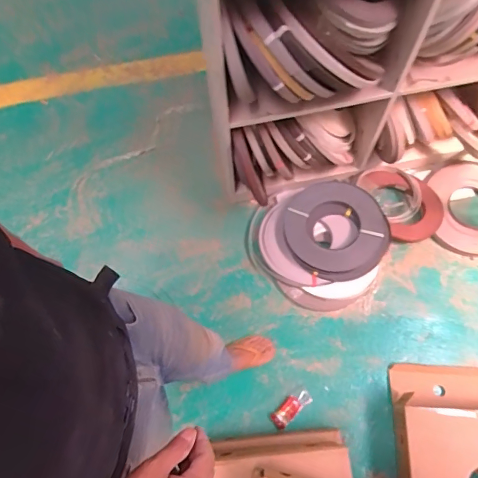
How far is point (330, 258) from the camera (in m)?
1.554
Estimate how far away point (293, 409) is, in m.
1.407
